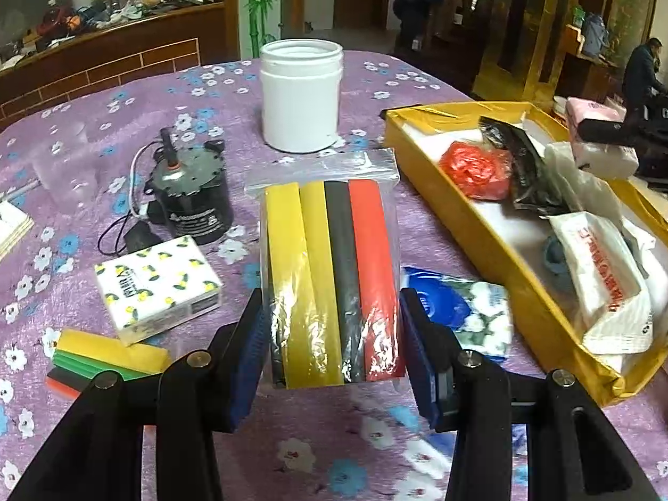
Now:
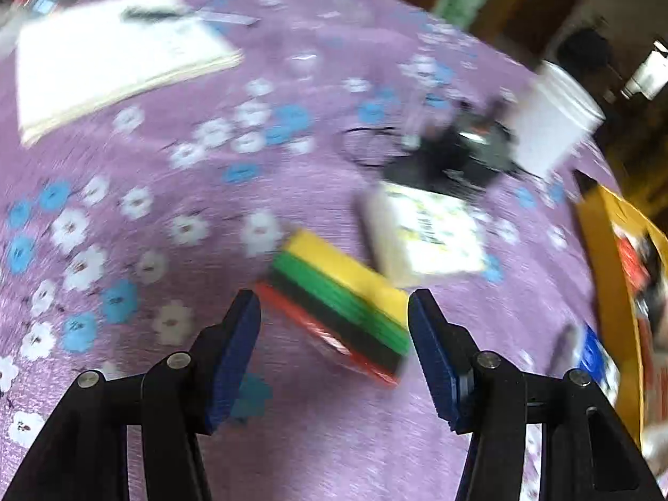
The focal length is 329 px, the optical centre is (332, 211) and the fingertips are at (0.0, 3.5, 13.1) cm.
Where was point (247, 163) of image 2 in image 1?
[39, 298]
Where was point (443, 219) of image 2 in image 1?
[151, 267]
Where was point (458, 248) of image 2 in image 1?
[167, 285]
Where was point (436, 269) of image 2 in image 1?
[143, 316]
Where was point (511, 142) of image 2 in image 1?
[219, 152]
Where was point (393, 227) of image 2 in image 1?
[104, 299]
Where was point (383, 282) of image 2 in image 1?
[123, 346]
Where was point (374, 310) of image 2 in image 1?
[133, 371]
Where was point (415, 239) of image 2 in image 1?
[117, 300]
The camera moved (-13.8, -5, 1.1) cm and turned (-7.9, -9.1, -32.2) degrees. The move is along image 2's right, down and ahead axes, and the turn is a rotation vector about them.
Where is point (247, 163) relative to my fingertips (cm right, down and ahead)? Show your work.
In image 1: (39, 298)
Lens distortion: too large to triangulate
Estimated depth: about 19.1 cm
Right of the camera: about -5.1 cm
Down from the camera: about -2.8 cm
From the fingertips = (right, down, depth) - fingertips = (-5.1, -2.8, 19.1) - (0.0, 3.5, 13.1) = (-5.1, -6.3, 6.0) cm
Is that point where the fingertips would close? no
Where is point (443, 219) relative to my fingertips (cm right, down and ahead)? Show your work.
In image 1: (151, 267)
Lens distortion: too large to triangulate
Estimated depth: about 17.4 cm
Right of the camera: about 6.1 cm
Down from the camera: about 0.5 cm
From the fingertips = (right, down, depth) - fingertips = (6.1, 0.5, 17.4) - (0.0, 3.5, 13.1) = (6.1, -3.0, 4.3) cm
Is that point where the fingertips would close? no
